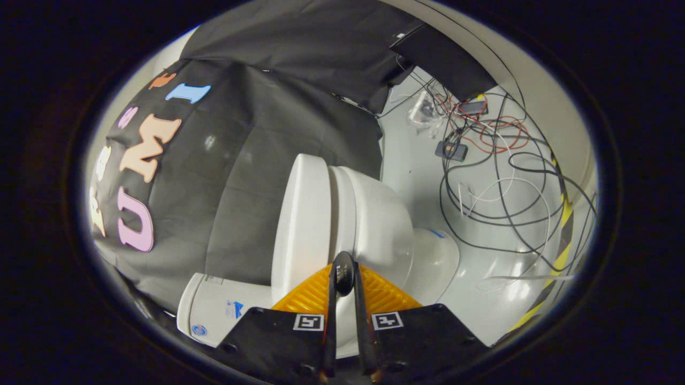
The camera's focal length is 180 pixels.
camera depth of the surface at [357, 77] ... 72.6 cm
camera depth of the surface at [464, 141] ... 39.6 cm
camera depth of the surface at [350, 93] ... 80.2 cm
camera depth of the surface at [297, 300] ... 8.6 cm
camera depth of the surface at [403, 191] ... 61.2 cm
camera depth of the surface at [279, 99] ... 67.3 cm
